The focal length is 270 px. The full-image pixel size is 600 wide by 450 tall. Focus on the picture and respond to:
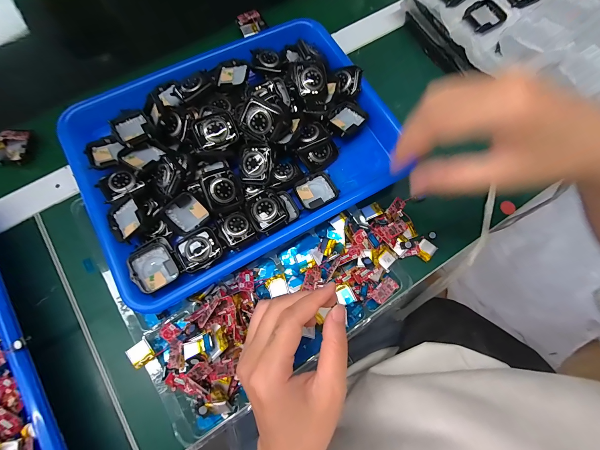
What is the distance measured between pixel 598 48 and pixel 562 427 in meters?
0.356

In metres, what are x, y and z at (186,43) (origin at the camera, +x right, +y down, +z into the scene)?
(-0.426, -0.684, 1.002)

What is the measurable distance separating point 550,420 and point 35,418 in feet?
1.283

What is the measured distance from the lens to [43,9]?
0.696 metres

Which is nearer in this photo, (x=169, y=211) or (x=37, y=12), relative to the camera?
(x=169, y=211)

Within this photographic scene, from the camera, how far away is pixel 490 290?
0.602 meters

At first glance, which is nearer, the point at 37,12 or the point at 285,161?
the point at 285,161

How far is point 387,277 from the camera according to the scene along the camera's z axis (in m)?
0.279

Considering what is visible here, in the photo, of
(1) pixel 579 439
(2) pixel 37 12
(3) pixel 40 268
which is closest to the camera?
(1) pixel 579 439

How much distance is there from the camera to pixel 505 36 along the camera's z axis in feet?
0.945

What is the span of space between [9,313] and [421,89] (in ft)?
1.785

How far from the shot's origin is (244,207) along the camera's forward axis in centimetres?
27.4

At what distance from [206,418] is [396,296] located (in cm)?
21.5

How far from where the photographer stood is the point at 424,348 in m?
0.320

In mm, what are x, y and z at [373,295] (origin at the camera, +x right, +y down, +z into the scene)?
(75, 72, 272)

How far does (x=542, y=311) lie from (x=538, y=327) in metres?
0.035

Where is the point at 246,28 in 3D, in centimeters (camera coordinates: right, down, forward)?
(-7.2, -26.7, 36.2)

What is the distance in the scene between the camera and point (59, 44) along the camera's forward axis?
740 mm

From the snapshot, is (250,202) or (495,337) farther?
(495,337)

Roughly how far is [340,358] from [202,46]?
1237 millimetres

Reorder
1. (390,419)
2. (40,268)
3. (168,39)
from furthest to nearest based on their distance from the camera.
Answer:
(168,39) → (40,268) → (390,419)

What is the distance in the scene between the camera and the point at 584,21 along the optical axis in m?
0.286

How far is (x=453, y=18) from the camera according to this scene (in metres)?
0.321
